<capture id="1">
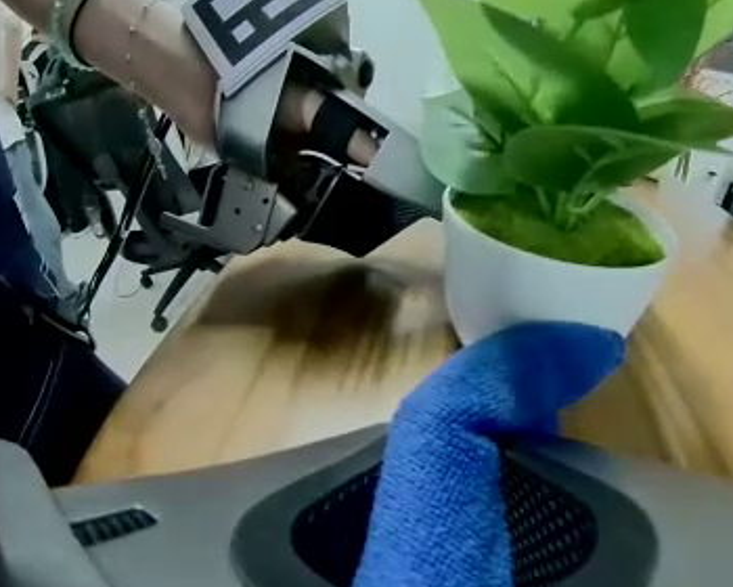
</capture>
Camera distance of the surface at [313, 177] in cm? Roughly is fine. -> Approximately 19 centimetres.
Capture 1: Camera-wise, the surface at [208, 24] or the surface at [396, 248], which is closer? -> The surface at [208, 24].
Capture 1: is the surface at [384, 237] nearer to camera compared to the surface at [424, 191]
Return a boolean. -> False
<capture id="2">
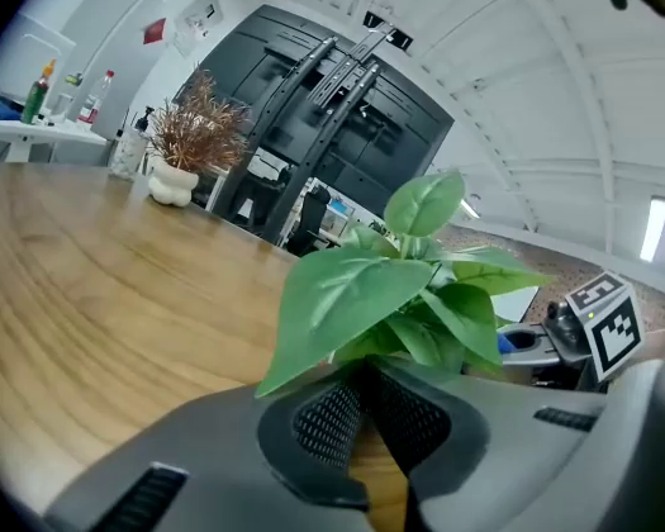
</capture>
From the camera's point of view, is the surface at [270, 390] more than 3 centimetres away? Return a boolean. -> True
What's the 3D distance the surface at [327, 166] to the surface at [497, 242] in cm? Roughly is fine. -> Approximately 441 centimetres.
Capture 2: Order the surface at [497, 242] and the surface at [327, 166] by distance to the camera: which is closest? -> The surface at [327, 166].
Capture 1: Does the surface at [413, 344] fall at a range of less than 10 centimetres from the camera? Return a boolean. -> False
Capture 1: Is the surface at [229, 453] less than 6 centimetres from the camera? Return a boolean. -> False
